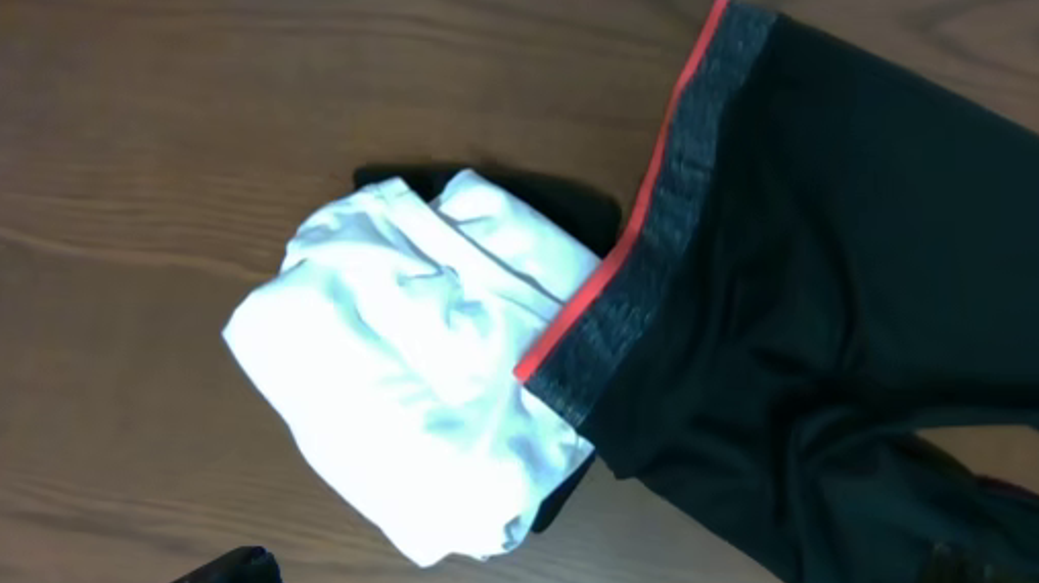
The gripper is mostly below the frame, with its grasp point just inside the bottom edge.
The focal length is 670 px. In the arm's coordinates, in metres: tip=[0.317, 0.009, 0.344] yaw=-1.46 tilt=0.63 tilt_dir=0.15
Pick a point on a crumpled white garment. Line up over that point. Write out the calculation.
Crumpled white garment: pixel (422, 418)
Spot straight below the gripper: (611, 485)
Offset right in the picture ≈ -0.107 m
Offset up in the picture ≈ 0.039 m
Picture right, in the arm's axes = (cos(yaw), sin(yaw)) = (cos(-1.46), sin(-1.46)) = (0.111, -0.994)
Picture up, in the arm's axes = (-sin(yaw), cos(yaw)) = (0.994, 0.111)
Move = offset right × picture right + offset up × picture up = -0.107 × (0.111, -0.994) + 0.039 × (0.994, 0.111) = (0.027, 0.111) m
Goal = tip + move = (0.317, 0.009) + (0.027, 0.111) = (0.344, 0.120) m
Length of the move = √(0.027² + 0.111²) = 0.114 m
Lined up already (within 0.02 m)? 0.114 ≥ 0.02, so no
